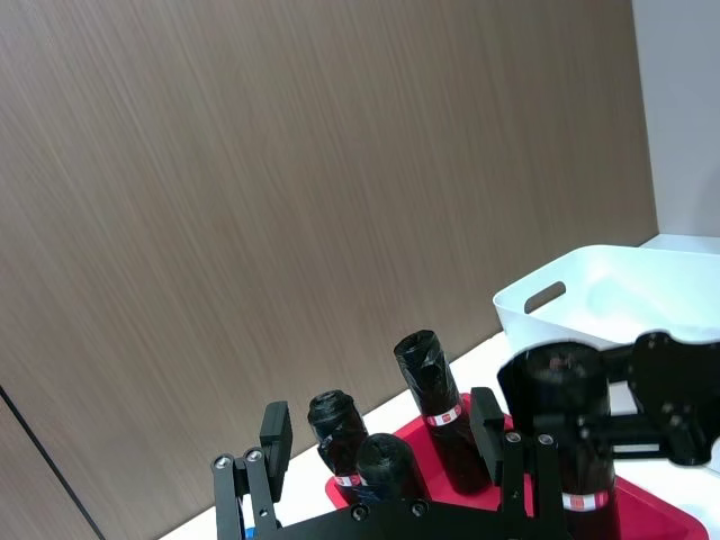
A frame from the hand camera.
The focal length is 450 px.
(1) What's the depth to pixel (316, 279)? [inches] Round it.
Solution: about 22 in
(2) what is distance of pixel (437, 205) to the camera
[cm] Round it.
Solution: about 62 cm
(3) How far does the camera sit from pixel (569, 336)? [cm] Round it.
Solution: about 44 cm
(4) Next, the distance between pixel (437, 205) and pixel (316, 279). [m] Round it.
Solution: about 0.20 m
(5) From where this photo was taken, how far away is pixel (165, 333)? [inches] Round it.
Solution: about 19 in
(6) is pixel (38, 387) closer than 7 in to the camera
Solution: nope
